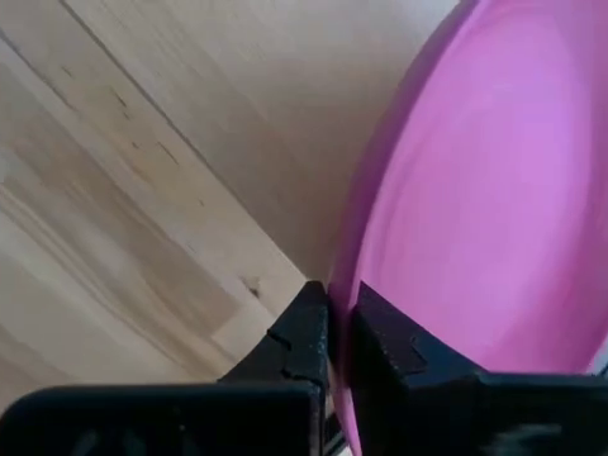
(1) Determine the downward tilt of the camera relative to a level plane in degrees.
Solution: approximately 63°
